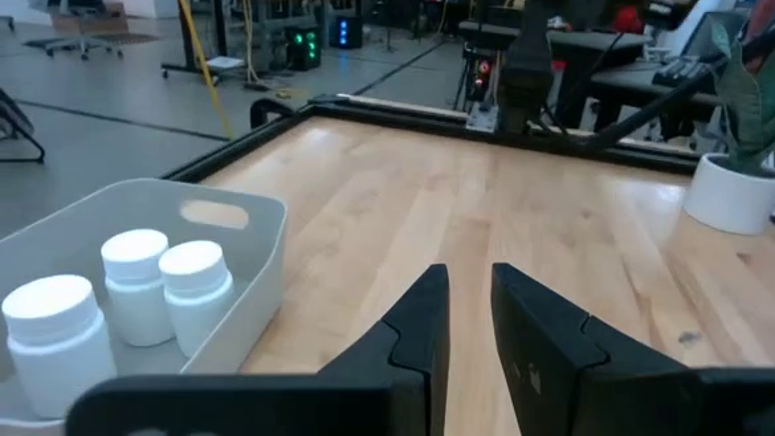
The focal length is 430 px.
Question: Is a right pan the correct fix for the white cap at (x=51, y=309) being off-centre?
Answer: no

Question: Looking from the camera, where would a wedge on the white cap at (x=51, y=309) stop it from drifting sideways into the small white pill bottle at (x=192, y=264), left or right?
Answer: right

